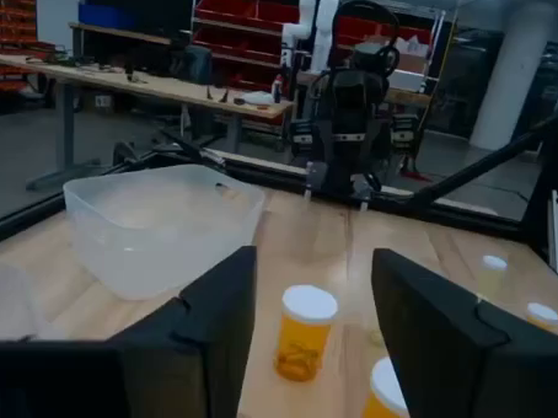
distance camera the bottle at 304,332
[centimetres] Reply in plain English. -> From the viewpoint of this photo, the bottle at 304,332 is 31.3 centimetres away.
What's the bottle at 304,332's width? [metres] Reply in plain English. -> A gripper closing on the bottle at 304,332 needs an opening of about 0.040 metres.
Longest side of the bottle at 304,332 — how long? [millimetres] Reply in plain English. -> The actual length of the bottle at 304,332 is close to 80 millimetres.
